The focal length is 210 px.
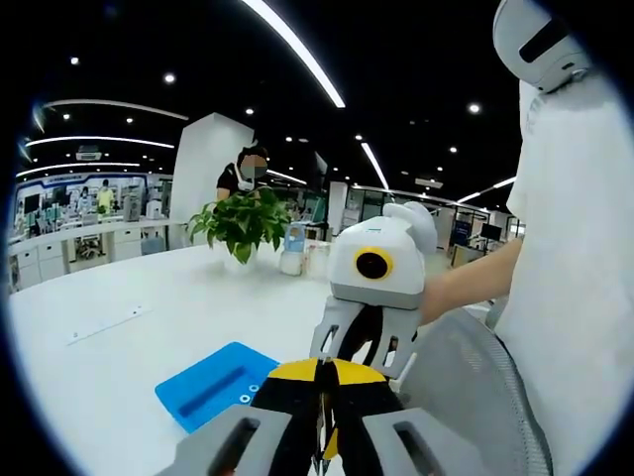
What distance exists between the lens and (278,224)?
750 millimetres

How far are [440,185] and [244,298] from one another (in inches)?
229.02

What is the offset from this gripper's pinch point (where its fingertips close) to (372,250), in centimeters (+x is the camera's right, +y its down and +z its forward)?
(2.5, -6.3, 2.1)

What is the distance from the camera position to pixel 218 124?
2.368 metres

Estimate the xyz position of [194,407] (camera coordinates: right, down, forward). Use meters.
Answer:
(-0.186, 0.206, 0.187)

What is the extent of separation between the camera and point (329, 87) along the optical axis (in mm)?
1738

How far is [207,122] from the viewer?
2.307 meters

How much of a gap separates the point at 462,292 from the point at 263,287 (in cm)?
60.2

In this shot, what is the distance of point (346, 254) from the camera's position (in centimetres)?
14.7

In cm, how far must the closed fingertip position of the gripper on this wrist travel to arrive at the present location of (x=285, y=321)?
39.6

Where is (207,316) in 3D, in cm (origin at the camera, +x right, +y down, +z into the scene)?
(-29.4, 14.3, 42.9)

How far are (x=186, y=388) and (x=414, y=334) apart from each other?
0.288 m

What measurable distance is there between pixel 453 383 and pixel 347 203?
18.723 ft

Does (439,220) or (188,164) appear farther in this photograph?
(439,220)

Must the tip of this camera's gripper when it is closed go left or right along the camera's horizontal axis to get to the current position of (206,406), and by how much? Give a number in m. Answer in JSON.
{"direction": "left", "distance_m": 0.174}

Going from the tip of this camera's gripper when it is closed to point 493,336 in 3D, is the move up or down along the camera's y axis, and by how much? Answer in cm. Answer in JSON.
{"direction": "down", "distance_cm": 4.8}

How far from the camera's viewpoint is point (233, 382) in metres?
0.259

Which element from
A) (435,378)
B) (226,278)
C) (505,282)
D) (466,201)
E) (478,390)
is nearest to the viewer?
(478,390)

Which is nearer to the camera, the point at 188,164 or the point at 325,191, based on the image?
the point at 325,191

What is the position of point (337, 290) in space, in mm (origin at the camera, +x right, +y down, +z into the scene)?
(7, 27, 170)

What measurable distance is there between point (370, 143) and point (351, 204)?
209.3cm

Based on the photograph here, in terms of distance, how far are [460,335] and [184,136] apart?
422.9 cm

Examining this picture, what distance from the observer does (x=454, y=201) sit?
484.6 centimetres

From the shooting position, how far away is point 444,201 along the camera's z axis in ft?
16.174

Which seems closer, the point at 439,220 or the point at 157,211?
the point at 157,211

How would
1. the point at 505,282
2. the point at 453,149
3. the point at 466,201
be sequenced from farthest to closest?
the point at 466,201
the point at 453,149
the point at 505,282

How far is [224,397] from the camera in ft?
0.738
